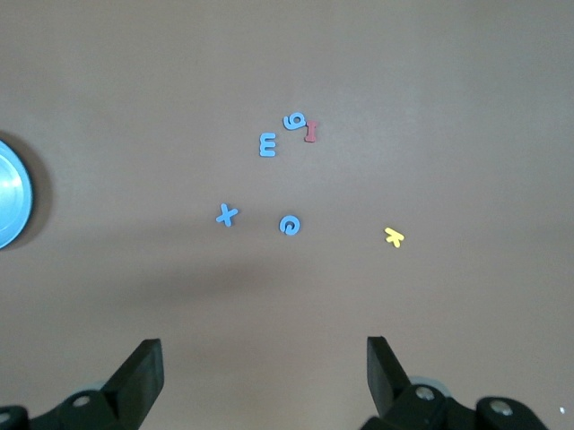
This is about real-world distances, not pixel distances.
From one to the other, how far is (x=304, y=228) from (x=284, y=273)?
0.08 metres

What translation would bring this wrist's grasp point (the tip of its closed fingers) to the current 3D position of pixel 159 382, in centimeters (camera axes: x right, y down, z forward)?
(-4.4, 1.1, -1.8)

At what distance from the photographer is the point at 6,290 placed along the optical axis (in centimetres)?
58.2

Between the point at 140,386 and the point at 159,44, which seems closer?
the point at 140,386

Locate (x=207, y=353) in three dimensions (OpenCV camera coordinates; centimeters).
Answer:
(-14.1, 23.8, 59.9)

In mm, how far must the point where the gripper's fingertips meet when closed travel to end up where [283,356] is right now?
474

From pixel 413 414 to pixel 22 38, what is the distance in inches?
28.04

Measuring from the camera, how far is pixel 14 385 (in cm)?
60.1

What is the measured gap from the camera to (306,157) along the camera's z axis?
0.56 meters

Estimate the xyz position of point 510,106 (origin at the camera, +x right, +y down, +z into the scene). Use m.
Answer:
(0.359, -0.179, 0.557)

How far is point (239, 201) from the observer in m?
0.57

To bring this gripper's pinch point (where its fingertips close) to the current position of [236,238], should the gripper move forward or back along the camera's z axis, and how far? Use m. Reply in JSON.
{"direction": "forward", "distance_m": 0.414}

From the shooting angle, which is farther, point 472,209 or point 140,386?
point 472,209

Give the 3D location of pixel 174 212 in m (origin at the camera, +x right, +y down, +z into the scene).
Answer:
(-0.189, -0.006, 0.571)

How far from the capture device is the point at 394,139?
562 millimetres

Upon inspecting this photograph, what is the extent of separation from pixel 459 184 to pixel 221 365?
508 millimetres

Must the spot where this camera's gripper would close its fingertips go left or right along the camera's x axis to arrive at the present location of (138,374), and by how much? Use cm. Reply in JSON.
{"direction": "left", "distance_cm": 4.4}

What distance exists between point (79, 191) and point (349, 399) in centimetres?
58.4

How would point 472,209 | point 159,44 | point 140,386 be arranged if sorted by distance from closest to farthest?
1. point 140,386
2. point 159,44
3. point 472,209

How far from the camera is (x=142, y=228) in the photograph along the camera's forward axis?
1.882 ft

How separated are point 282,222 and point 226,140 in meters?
0.16

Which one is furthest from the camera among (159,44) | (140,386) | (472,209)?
(472,209)

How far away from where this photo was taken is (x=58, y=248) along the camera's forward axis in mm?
575

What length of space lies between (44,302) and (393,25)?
0.73 metres

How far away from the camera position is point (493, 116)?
21.99 inches

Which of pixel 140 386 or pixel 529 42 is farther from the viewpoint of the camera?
pixel 529 42

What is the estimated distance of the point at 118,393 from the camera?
0.11m
